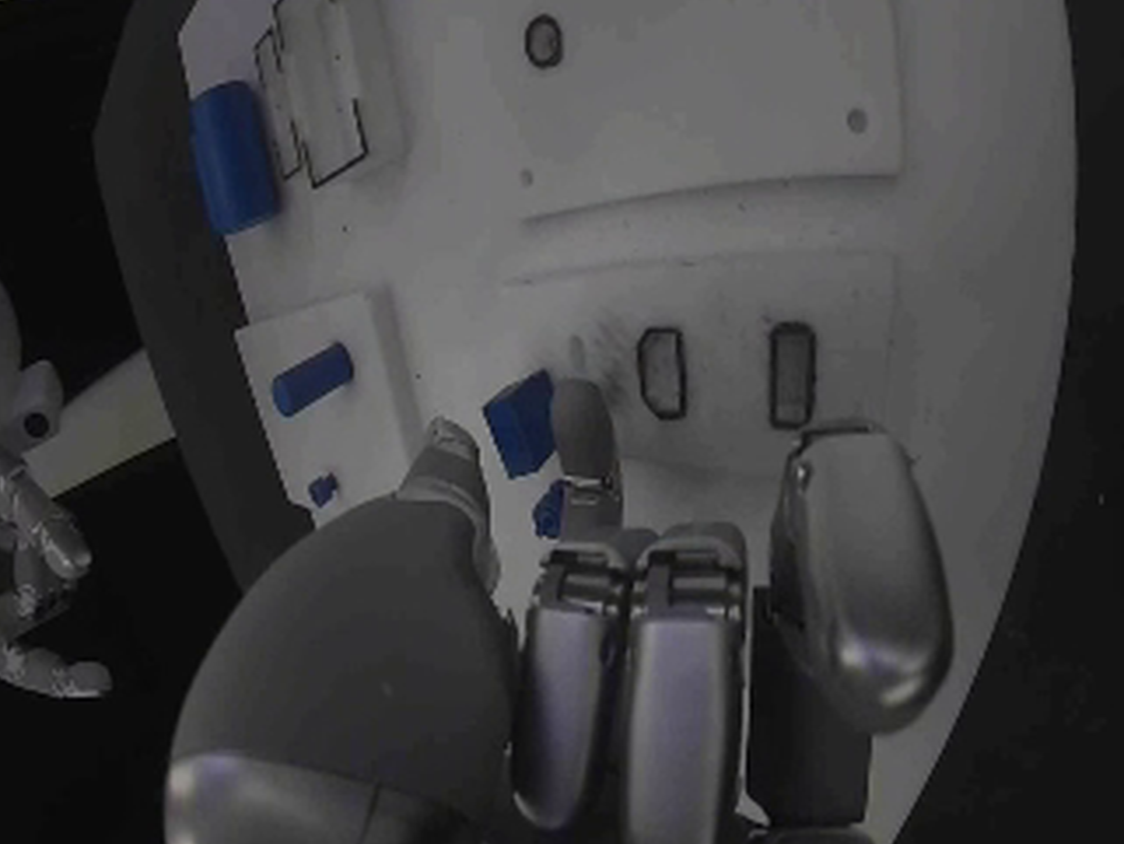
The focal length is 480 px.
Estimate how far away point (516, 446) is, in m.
0.14
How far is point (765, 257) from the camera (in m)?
0.10
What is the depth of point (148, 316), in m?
0.40
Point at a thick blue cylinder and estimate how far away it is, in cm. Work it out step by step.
Location: (236, 180)
Edges: (217, 85), (245, 226)
Size in pixels = √((245 - 217)² + (226 - 85)²) = 144 px
Physical size ≈ 5.8 cm
Distance from the camera = focal length × physical size / size in pixels = 480 × 5.8 / 144 = 19.3 cm
